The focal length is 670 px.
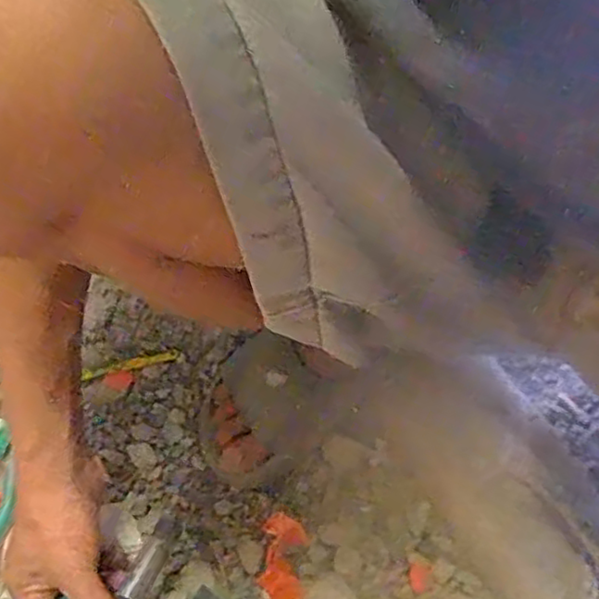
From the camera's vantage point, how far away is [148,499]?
588mm

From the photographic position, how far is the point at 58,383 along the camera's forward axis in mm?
455

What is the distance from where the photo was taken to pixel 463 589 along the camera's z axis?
537 millimetres

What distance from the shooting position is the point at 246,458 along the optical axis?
59.7 centimetres

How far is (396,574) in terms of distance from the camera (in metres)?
0.55

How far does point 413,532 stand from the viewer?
22.44 inches

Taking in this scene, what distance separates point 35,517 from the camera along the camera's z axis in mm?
422

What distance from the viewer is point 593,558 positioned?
48.5cm
